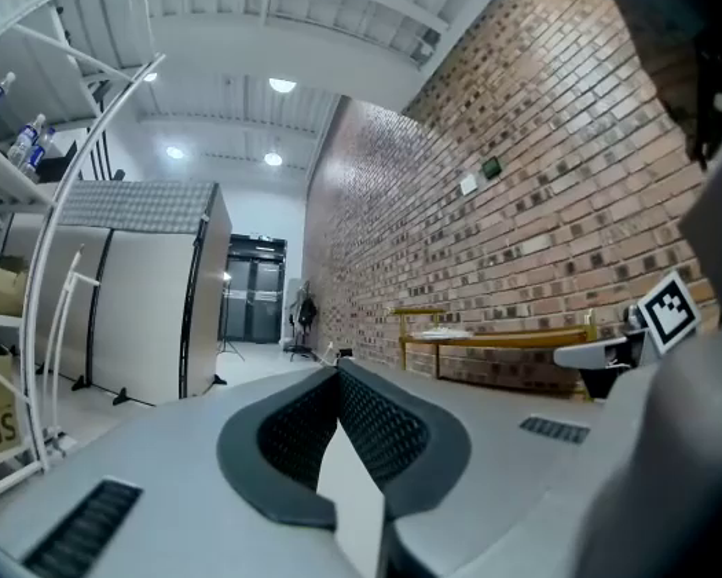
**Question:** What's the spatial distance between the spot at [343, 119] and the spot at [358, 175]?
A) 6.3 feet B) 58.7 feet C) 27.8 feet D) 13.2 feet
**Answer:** A) 6.3 feet

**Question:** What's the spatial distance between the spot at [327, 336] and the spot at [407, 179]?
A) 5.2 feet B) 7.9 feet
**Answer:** B) 7.9 feet

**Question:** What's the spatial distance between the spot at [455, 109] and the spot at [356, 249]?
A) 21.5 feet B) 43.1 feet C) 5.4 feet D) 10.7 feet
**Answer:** C) 5.4 feet

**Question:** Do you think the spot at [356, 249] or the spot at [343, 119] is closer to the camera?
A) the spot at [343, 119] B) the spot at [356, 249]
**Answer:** B) the spot at [356, 249]

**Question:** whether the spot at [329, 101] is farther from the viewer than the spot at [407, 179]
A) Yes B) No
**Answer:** A) Yes

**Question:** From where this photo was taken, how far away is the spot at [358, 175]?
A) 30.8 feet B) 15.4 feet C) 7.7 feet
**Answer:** C) 7.7 feet

